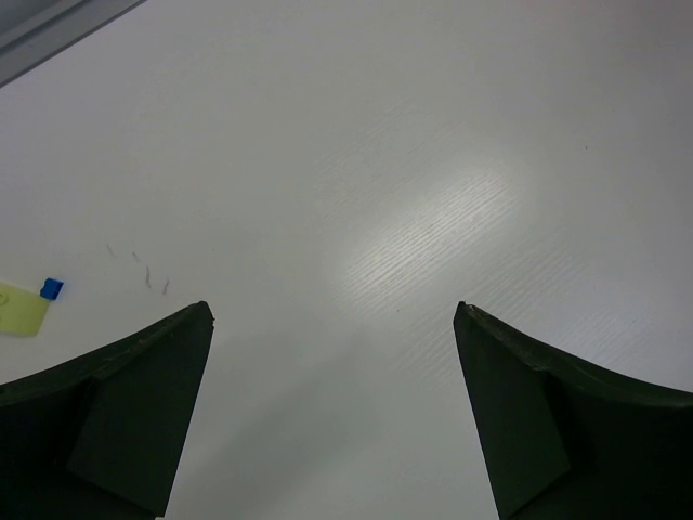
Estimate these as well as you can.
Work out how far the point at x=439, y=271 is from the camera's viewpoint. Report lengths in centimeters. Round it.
Approx. 37 centimeters
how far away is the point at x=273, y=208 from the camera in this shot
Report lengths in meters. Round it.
Approx. 0.37 meters
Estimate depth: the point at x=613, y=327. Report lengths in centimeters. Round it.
Approx. 37 centimeters
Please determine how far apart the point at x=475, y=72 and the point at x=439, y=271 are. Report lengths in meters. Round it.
Approx. 0.19 meters
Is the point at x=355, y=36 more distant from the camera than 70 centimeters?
Nope
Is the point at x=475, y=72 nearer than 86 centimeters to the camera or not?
Yep
